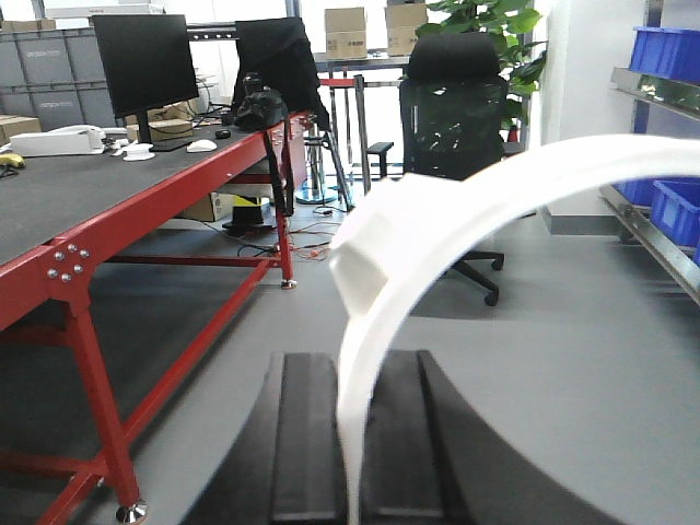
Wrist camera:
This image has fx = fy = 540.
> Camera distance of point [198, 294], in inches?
98.7 inches
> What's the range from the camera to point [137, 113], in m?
1.833 metres
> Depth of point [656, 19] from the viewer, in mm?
2340 millimetres
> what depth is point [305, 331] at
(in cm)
215.9 centimetres
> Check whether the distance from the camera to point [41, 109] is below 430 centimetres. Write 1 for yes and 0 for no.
1
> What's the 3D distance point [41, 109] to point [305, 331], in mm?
1451 millimetres
